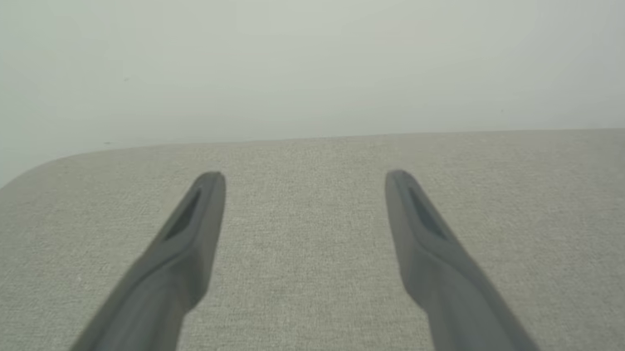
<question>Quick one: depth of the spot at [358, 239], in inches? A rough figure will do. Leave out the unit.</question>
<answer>13</answer>
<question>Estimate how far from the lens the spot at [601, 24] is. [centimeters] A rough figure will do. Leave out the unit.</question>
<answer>61</answer>
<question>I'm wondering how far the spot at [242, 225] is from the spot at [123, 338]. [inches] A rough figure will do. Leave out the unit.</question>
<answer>11</answer>
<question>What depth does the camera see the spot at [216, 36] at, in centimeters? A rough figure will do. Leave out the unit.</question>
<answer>63</answer>
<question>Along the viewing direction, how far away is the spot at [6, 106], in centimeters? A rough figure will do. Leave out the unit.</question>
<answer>71</answer>
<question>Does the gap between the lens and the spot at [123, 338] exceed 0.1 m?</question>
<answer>nope</answer>
